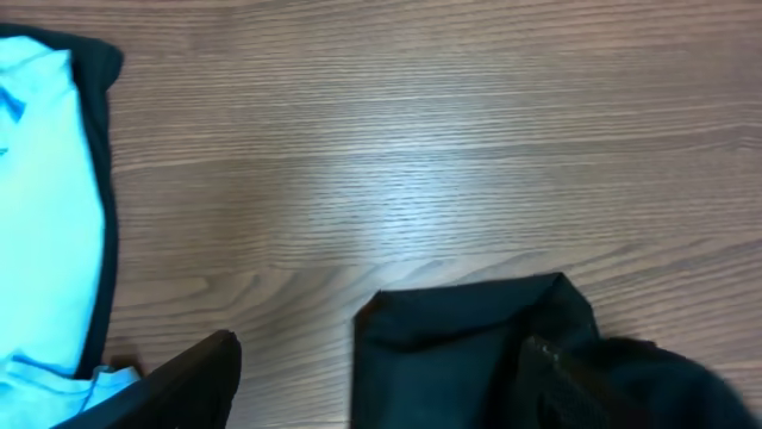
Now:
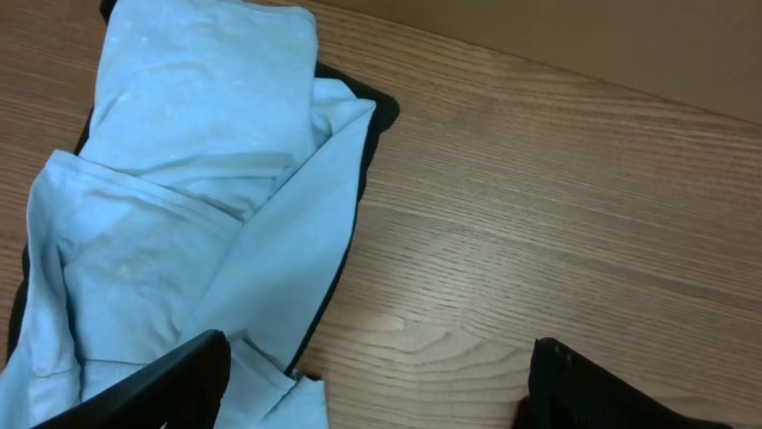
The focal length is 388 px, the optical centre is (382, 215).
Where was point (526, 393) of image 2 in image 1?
[359, 307]
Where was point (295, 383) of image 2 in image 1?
[92, 382]
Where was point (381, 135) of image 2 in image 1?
[111, 87]
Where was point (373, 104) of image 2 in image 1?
[68, 54]
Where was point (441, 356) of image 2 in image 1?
[257, 301]
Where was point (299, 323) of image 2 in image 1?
[76, 321]
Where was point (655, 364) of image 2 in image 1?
[478, 236]
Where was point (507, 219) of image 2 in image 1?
[285, 138]
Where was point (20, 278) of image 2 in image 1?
out of view
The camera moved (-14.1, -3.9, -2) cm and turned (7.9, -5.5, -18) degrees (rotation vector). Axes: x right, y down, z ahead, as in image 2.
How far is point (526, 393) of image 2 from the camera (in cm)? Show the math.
In image 1: (359, 307)
Lens distortion: small
Corrected for the turn = (359, 307) rotated by (-7.9, 5.5, 18) degrees = (359, 358)
Parallax in x = 359 - 526 = -167 px
Pixels from centre = 359 - 382 = -23 px
Depth = (focal length * move right - pixels from centre * move ahead) / parallax = (388 * (-14.1) - (-23) * (-2)) / (-167) = (-5470.8 - 46) / (-167) = -5516.8 / (-167) = 33.0 cm
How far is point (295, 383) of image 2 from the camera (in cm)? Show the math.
In image 1: (92, 382)
Lens distortion: small
Corrected for the turn = (92, 382) rotated by (-7.9, 5.5, 18) degrees = (89, 341)
Parallax in x = 89 - 295 = -206 px
Pixels from centre = 89 - 382 = -293 px
Depth = (focal length * move right - pixels from centre * move ahead) / parallax = (388 * (-14.1) - (-293) * (-2)) / (-206) = (-5470.8 - 586) / (-206) = -6056.8 / (-206) = 29.4 cm
